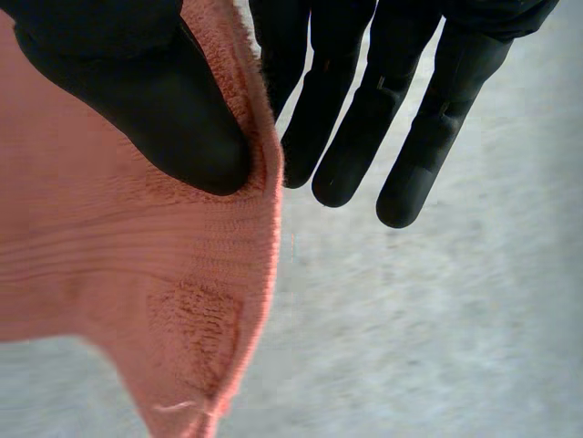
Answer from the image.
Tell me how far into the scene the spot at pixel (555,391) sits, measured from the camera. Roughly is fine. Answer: About 85 cm.
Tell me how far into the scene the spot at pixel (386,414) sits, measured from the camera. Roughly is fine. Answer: About 65 cm.
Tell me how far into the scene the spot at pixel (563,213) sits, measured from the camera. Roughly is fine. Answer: About 89 cm.
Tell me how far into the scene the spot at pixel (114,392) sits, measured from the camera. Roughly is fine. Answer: About 48 cm.
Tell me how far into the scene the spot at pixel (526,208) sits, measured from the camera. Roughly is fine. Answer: About 83 cm.
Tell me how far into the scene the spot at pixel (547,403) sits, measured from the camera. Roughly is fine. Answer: About 84 cm.
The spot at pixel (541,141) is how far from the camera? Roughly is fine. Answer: About 86 cm.
